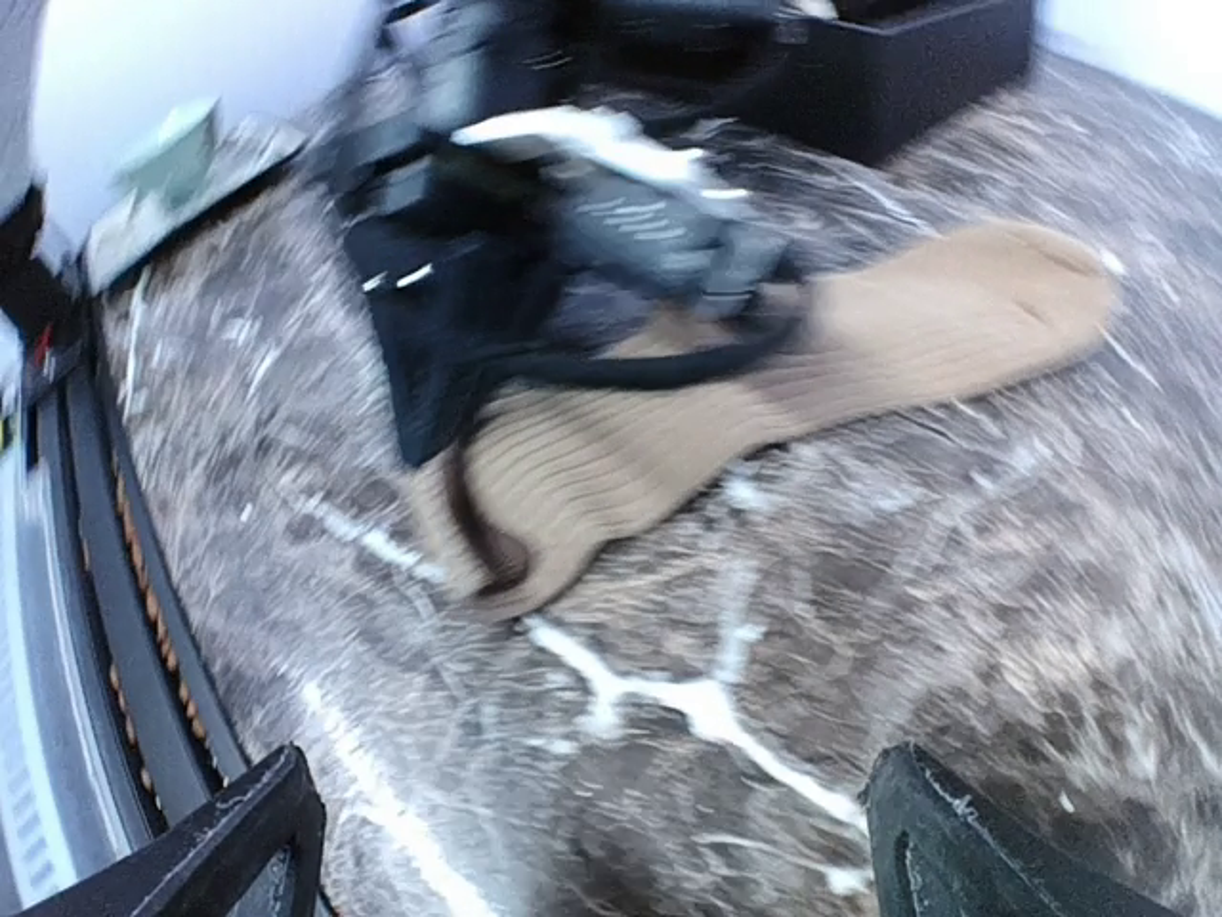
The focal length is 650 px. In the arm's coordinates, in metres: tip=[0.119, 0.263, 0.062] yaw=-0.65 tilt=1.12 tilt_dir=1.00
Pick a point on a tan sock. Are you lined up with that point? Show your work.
Tan sock: at (986, 306)
Spot straight below the gripper: (637, 829)
Offset right in the picture ≈ 0.142 m
Offset up in the picture ≈ 0.159 m
Picture right, in the arm's axes = (cos(yaw), sin(yaw)) = (cos(-0.65), sin(-0.65)) = (0.796, -0.605)
Picture up, in the arm's axes = (-sin(yaw), cos(yaw)) = (0.605, 0.796)
Move = offset right × picture right + offset up × picture up = 0.142 × (0.796, -0.605) + 0.159 × (0.605, 0.796) = (0.209, 0.041) m
Target = tip + move = (0.119, 0.263) + (0.209, 0.041) = (0.328, 0.304) m
Length of the move = √(0.209² + 0.041²) = 0.213 m
Lined up (within 0.02 m)? 0.213 ≥ 0.02, so no
